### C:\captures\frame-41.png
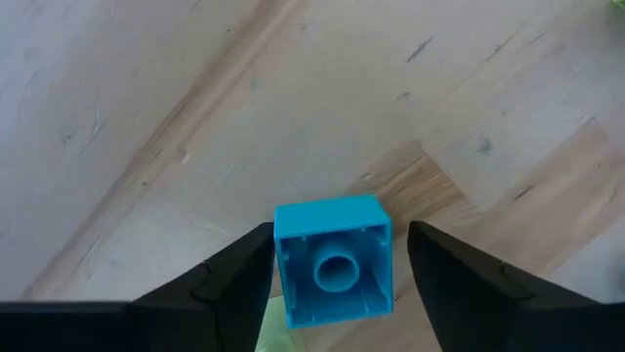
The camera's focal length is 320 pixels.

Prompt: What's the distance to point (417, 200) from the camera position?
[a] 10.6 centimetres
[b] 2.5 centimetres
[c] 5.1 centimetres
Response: a

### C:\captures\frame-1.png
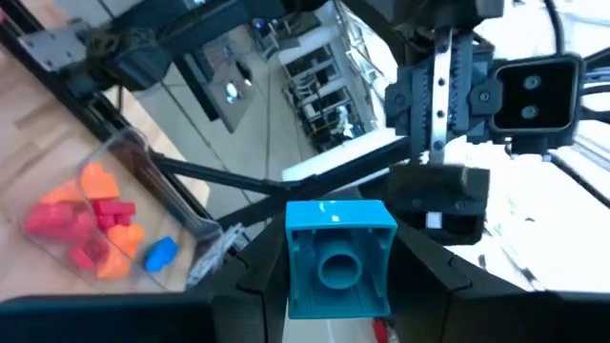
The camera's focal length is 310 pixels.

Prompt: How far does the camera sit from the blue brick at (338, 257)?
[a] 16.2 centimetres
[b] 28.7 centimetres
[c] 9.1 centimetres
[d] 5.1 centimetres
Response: c

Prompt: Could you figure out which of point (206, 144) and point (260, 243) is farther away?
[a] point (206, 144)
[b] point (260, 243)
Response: a

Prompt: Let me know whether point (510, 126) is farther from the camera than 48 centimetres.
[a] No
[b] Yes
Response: a

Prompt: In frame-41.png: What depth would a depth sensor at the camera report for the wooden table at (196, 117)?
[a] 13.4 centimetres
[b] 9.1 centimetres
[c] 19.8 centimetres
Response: b

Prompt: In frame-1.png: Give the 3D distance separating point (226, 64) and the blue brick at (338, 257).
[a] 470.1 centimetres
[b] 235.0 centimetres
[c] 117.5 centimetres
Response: c

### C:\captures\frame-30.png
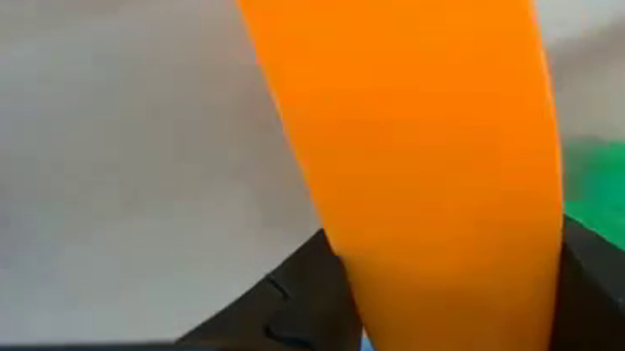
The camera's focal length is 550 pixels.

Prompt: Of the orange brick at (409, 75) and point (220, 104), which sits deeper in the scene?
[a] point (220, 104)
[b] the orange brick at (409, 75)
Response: a

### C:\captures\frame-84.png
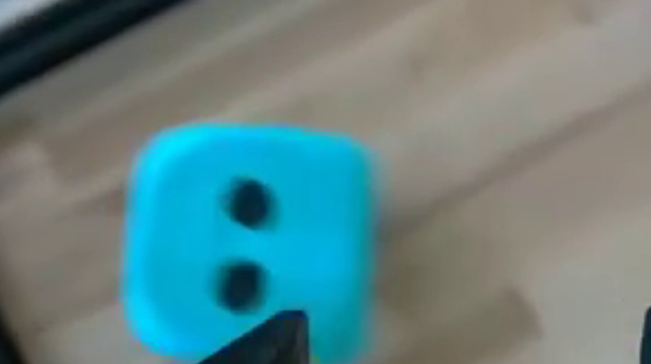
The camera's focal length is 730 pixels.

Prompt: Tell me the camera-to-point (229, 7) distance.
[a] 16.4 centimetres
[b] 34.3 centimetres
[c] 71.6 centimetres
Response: b

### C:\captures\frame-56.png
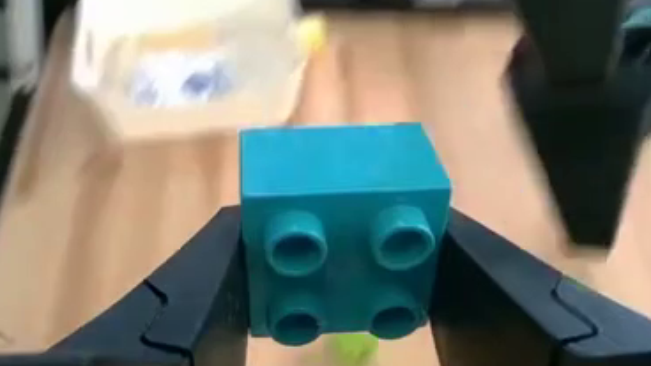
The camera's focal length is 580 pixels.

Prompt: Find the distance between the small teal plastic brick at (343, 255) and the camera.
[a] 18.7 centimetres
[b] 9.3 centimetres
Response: b

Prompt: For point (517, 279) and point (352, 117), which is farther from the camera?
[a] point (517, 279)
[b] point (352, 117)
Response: b

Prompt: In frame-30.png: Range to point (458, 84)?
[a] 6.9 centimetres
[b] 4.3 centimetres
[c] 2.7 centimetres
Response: a

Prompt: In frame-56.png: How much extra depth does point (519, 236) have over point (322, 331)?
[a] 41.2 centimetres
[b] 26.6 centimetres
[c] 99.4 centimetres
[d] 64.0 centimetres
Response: a

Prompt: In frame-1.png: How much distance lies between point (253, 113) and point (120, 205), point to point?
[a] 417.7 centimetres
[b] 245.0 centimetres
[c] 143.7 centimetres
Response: a

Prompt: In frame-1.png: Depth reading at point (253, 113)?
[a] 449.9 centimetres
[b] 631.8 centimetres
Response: a

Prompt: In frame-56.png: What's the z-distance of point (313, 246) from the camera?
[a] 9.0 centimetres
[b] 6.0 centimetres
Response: a

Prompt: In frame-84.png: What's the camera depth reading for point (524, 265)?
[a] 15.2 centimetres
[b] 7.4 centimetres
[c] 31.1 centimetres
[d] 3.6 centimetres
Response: c

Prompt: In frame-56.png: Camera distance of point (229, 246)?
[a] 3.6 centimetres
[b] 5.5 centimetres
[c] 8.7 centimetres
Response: c

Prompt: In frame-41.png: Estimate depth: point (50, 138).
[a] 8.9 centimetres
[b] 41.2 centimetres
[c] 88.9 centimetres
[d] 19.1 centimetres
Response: a

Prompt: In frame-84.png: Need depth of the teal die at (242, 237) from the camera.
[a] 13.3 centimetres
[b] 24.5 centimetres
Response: b

